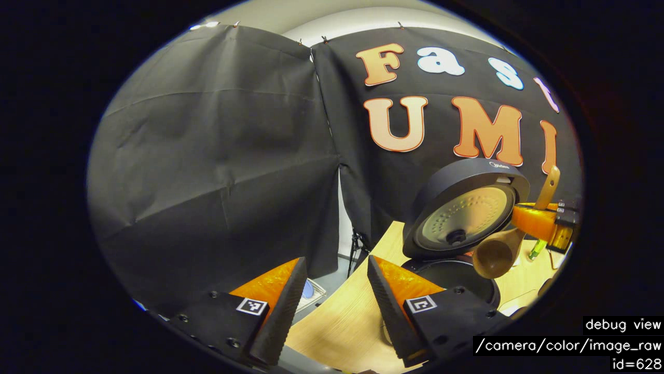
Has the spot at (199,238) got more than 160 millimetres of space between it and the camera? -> yep
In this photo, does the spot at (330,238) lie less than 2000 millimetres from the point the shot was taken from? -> yep
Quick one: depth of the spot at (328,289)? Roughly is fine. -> 1057 millimetres
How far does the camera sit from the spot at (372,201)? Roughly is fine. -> 1029 millimetres
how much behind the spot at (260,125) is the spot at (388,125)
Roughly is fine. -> 177 millimetres
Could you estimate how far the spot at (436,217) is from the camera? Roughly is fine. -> 219 millimetres
